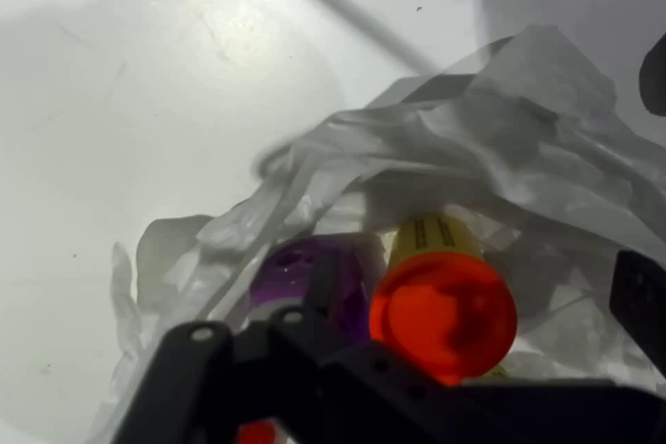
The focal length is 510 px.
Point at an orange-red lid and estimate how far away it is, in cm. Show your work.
Position in the image: (443, 307)
Opposite edges: (387, 274), (508, 351)
Span in pixels = sqrt((508 - 387)^2 + (351 - 274)^2) = 143 px
Actual span: about 5.0 cm
Distance = focal length * actual span / span in pixels = 510 * 5.0 / 143 = 17.8 cm
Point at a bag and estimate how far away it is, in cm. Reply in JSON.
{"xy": [517, 157], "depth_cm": 14.5}
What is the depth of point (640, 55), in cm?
19.3
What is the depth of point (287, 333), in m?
0.11
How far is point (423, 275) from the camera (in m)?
0.17
